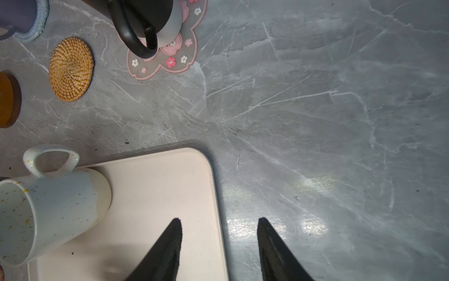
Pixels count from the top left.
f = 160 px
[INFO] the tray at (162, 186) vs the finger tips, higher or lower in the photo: higher
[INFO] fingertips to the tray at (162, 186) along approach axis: 11 cm
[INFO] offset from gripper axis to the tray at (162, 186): left 8 cm, down 8 cm
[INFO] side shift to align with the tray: left 8 cm
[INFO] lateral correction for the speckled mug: left
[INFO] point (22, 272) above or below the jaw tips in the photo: below
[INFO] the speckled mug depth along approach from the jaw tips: 7 cm
